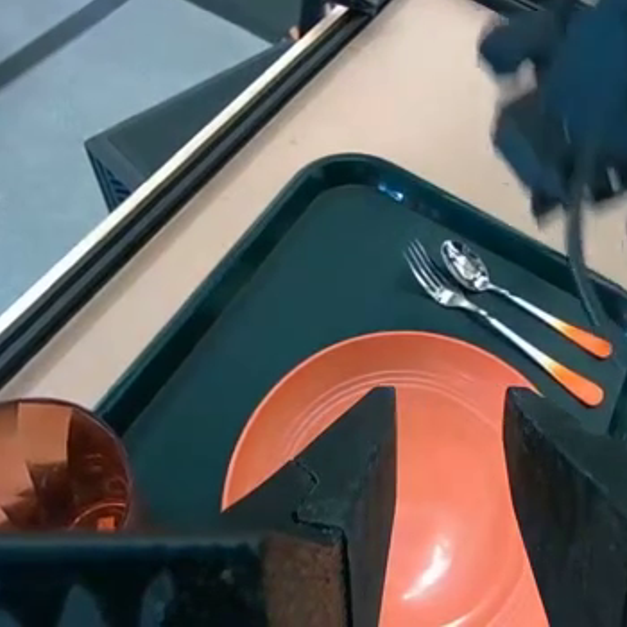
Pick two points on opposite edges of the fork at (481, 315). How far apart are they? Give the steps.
Actual span ≈ 21.0 cm
Edges: (403, 252), (595, 406)
Span in pixels = √((595 − 403)² + (406 − 252)²) = 246 px
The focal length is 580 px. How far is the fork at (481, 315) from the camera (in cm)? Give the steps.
Distance from the camera = focal length × actual span / span in pixels = 580 × 21.0 / 246 = 49.5 cm
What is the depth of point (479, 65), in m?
0.692
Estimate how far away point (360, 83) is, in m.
0.642
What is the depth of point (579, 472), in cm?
7.1
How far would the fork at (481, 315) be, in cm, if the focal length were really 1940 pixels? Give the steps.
Distance from the camera = focal length × actual span / span in pixels = 1940 × 21.0 / 246 = 165.6 cm
